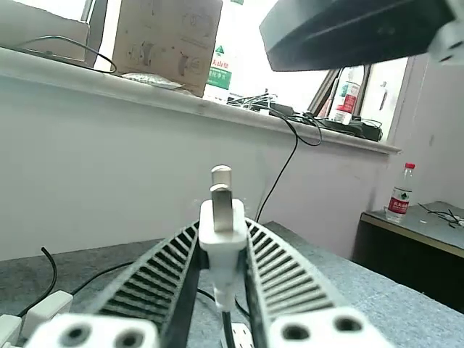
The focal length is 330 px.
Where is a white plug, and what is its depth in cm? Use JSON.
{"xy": [222, 230], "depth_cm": 11.8}
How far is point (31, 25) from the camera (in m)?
0.374
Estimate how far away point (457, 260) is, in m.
1.062
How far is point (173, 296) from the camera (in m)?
0.089
